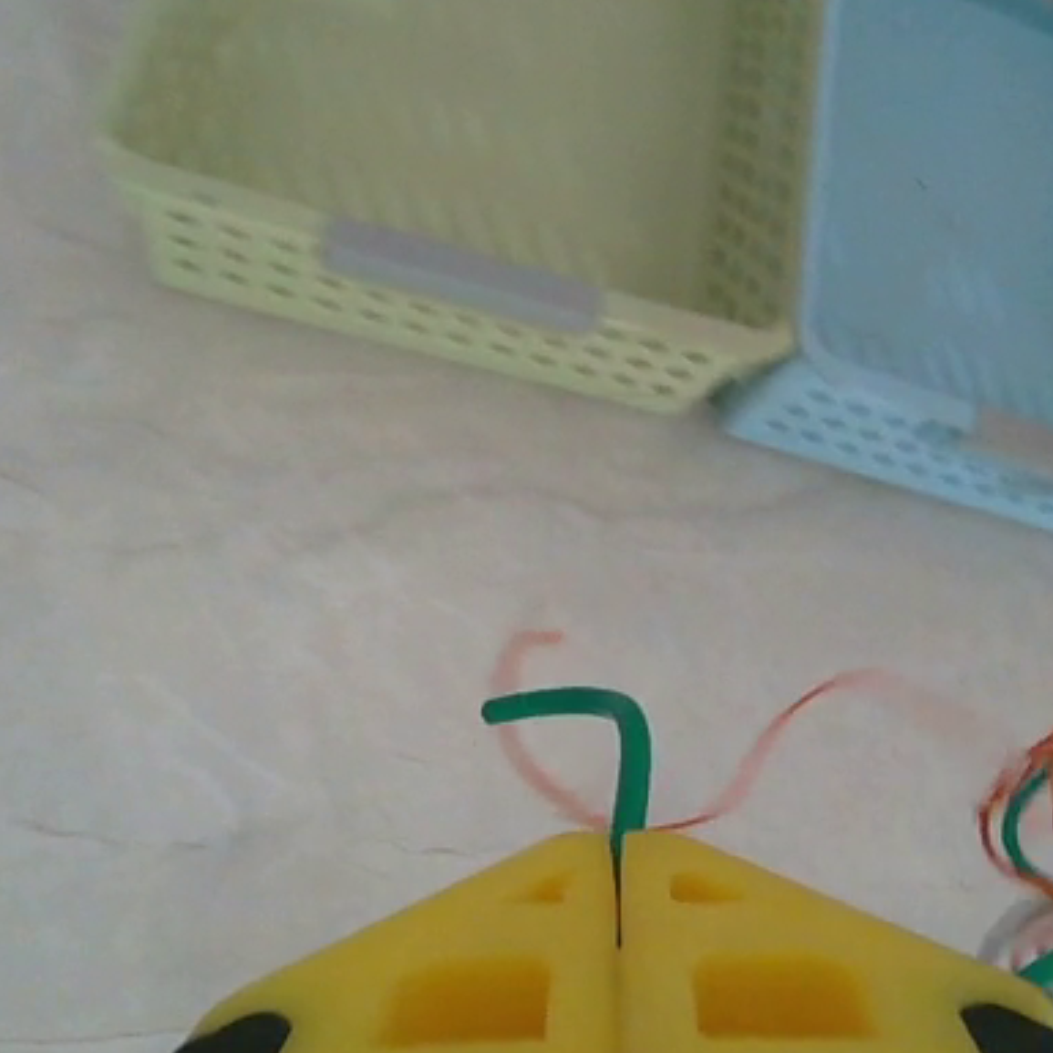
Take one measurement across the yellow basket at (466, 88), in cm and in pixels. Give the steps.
Physical size ~ 21.4 cm
Edge pixels: (128, 51), (810, 126)
Apparent size = sqrt((810 - 128)**2 + (126 - 51)**2) = 686 px
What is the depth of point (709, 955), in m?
0.070
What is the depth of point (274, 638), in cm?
33.3
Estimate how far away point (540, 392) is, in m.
0.388
